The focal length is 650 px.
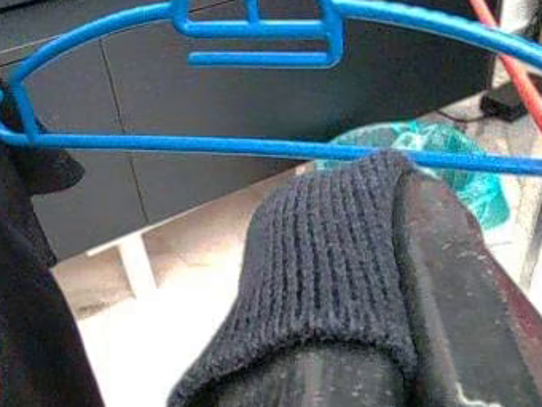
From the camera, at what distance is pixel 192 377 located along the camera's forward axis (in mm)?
66

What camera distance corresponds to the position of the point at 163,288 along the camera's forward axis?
3.896 ft

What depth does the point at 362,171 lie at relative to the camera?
8.2cm

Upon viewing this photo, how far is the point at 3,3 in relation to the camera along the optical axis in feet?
3.009

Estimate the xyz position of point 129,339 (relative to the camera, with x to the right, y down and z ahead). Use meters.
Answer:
(-0.243, 0.233, 1.091)

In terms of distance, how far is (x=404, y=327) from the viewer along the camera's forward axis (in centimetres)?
6.1

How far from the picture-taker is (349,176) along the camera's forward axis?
0.266ft

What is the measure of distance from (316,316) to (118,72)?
2.827 ft

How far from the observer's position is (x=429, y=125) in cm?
109.9

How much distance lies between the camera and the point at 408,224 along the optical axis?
74 mm

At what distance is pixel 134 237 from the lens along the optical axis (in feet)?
3.798

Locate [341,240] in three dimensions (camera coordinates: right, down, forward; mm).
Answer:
(8, 4, 70)

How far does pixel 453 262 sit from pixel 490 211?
921 millimetres

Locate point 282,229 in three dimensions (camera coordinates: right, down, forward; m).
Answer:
(0.001, 0.003, 0.076)
